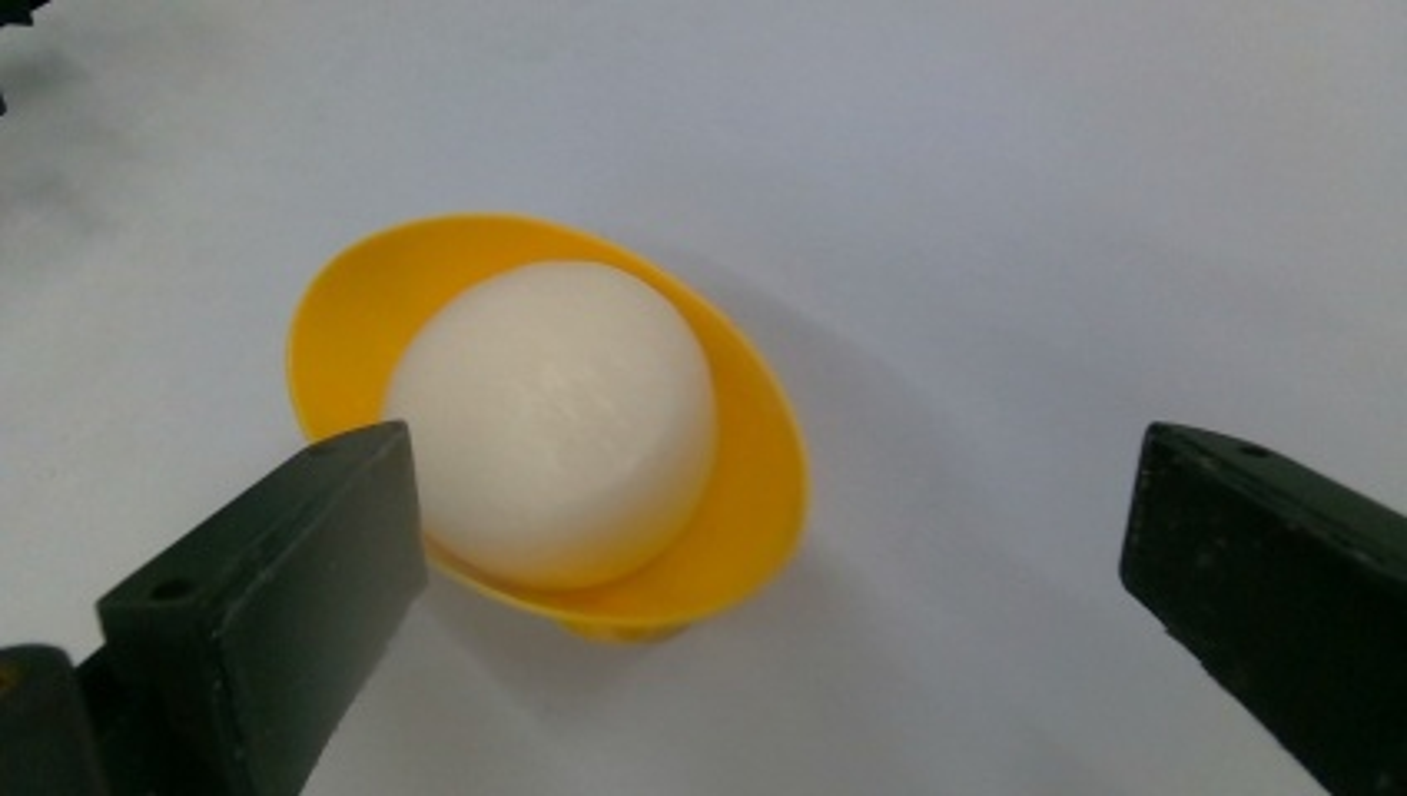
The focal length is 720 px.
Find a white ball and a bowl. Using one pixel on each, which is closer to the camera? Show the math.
White ball: at (549, 393), depth ≈ 13.6 cm
Bowl: at (389, 283), depth ≈ 17.7 cm
Comparison: 13.6 < 17.7
Closer to the camera: white ball
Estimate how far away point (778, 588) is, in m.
0.176
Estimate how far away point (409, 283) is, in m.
0.178
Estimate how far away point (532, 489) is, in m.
0.132
